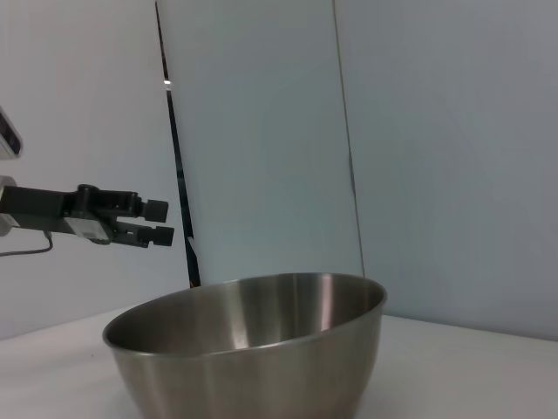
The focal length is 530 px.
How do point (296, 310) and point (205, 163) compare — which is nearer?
point (296, 310)

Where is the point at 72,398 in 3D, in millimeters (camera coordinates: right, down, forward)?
(-206, 183, 519)

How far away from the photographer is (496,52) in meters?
0.52

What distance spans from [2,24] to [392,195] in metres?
0.60

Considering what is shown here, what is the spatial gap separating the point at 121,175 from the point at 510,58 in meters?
0.63

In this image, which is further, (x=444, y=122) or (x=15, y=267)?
(x=15, y=267)

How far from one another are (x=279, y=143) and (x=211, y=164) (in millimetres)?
181

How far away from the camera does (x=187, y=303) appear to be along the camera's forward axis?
1.692ft

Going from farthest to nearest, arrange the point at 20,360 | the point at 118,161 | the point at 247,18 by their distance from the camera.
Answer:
the point at 118,161
the point at 247,18
the point at 20,360

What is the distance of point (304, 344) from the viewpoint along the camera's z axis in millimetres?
328

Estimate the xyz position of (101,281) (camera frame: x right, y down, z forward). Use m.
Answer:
(-0.300, 0.116, 0.870)

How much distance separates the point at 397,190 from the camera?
63.2cm

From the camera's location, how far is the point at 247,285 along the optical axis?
541mm

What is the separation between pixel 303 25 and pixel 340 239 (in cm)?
28.6

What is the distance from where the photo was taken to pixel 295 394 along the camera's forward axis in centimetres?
33.5

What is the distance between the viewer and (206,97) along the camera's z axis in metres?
0.88

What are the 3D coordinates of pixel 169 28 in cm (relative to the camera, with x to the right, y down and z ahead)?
(-20.0, -31.6, 92.1)

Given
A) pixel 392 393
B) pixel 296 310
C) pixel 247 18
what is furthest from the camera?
pixel 247 18

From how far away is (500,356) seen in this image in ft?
1.67

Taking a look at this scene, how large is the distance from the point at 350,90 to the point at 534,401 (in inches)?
15.77

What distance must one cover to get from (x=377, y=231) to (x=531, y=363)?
0.24 m

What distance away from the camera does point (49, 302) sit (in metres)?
0.81

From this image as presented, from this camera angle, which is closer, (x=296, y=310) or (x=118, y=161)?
(x=296, y=310)
